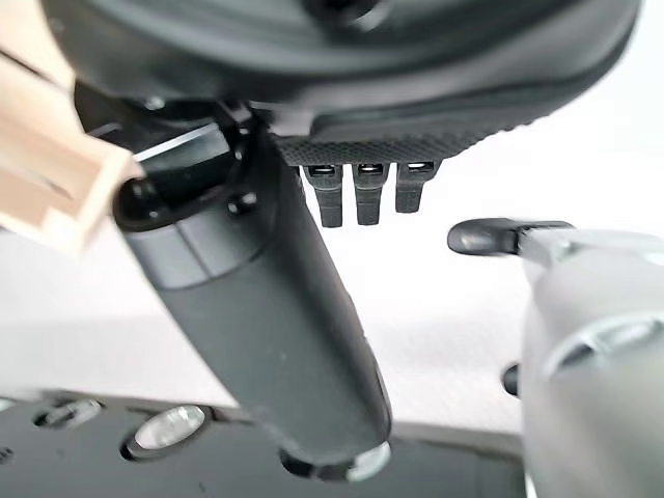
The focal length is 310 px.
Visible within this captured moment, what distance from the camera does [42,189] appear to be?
0.298m

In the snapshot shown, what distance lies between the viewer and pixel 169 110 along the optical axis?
0.052 metres

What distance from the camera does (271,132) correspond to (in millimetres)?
63

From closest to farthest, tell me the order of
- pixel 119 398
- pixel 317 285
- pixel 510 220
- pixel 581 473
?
pixel 317 285 < pixel 581 473 < pixel 510 220 < pixel 119 398

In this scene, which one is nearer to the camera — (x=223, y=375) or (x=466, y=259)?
(x=223, y=375)

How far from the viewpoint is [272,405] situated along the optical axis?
0.077 metres

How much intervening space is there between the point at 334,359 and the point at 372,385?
0.077 ft

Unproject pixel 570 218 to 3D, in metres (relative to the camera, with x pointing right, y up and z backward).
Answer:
(0.369, 0.061, -0.480)

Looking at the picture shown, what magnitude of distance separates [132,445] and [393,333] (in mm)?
739

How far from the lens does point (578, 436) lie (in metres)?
0.149

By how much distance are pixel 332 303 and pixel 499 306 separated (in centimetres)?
54.4

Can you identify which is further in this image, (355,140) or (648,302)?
(648,302)

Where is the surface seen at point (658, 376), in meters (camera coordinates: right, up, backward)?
(0.155, -0.056, -0.144)

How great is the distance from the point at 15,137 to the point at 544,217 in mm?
666

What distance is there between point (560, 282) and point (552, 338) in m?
0.047

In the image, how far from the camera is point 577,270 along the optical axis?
0.689ft

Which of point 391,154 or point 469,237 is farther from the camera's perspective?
point 469,237

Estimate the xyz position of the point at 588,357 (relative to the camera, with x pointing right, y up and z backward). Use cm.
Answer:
(14.0, -5.4, -16.8)

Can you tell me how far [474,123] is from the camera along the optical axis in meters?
0.062

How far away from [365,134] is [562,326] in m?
0.184

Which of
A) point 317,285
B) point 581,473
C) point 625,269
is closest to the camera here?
point 317,285

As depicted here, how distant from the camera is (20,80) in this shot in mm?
266

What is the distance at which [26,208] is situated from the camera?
0.288 meters
